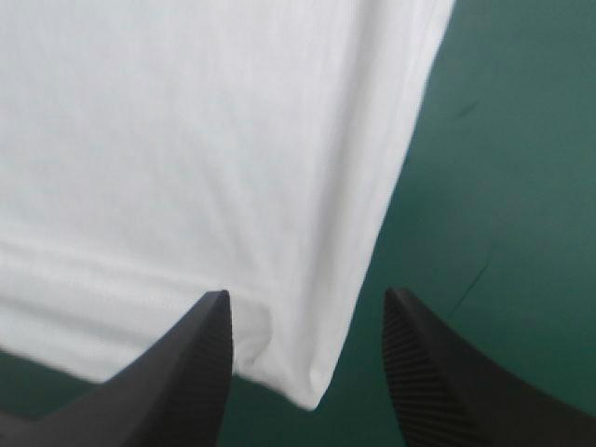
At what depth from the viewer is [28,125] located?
22.4 centimetres

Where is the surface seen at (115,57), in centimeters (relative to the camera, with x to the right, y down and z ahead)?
(-8.2, -6.5, 20.8)

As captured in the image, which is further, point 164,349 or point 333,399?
point 333,399

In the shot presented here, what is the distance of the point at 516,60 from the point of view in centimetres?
19.1

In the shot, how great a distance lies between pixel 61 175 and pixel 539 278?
0.233 meters

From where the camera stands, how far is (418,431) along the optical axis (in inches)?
3.64

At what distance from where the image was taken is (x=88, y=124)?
0.221m

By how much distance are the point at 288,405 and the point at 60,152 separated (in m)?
0.171

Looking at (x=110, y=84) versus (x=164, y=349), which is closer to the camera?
(x=164, y=349)

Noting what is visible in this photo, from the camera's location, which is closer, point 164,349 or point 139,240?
point 164,349

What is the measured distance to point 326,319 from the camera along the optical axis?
228 millimetres

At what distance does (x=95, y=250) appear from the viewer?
23.7cm

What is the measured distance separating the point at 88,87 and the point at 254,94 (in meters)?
0.078

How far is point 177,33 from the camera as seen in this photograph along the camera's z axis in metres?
0.203

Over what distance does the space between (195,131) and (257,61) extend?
0.044 metres

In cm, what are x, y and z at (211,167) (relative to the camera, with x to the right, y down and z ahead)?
(-4.1, -1.7, 21.9)

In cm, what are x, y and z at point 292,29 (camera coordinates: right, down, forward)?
(-0.2, -7.5, 20.0)

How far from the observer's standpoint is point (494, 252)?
0.213m

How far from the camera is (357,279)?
0.730ft

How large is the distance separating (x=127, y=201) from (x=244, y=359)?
100 mm

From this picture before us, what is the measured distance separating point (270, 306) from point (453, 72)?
138 mm
